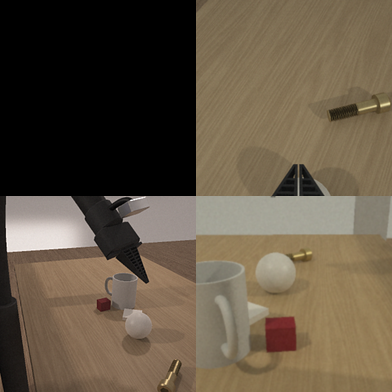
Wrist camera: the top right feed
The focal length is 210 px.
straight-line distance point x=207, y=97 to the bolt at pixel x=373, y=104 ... 28.9 cm
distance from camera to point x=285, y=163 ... 30.6 cm
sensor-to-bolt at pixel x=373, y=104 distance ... 31.5 cm
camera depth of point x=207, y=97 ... 39.0 cm
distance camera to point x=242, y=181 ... 29.8 cm
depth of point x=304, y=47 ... 42.9 cm
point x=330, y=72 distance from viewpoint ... 38.8 cm
